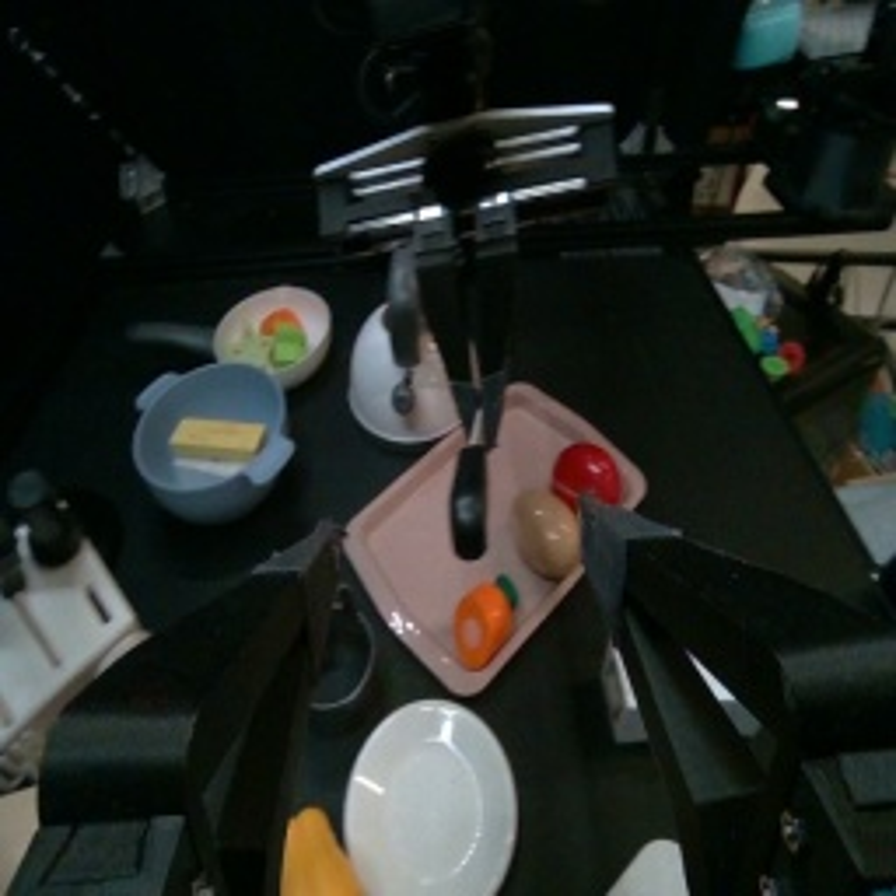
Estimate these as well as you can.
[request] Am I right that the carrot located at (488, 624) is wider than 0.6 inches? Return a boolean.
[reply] True
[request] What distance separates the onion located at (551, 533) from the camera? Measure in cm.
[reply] From where the picture was taken, the onion located at (551, 533) is about 38.2 centimetres away.
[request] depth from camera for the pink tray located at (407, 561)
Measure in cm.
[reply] The pink tray located at (407, 561) appears at a camera distance of 40.9 centimetres.
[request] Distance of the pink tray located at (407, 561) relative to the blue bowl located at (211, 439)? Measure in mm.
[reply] The distance of the blue bowl located at (211, 439) from the pink tray located at (407, 561) is about 173 millimetres.
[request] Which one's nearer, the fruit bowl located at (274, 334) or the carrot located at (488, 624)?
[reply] Of the fruit bowl located at (274, 334) and the carrot located at (488, 624), the lower depth value goes to the carrot.
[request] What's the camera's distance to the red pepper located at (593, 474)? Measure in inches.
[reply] Looking through the camera, the red pepper located at (593, 474) is about 15.8 inches away.
